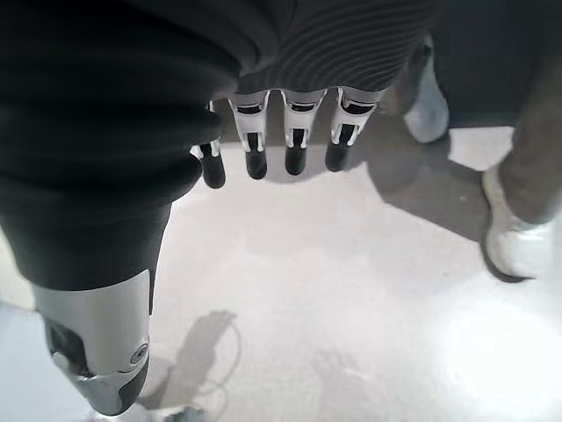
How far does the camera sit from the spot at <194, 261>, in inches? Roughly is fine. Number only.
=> 31
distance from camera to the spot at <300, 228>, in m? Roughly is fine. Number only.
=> 0.75
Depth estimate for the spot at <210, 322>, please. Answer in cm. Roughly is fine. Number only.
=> 70
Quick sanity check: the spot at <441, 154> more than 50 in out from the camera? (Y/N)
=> N.
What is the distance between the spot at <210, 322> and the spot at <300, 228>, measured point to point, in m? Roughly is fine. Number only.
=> 0.34
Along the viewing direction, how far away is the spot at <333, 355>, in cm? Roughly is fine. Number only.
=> 59
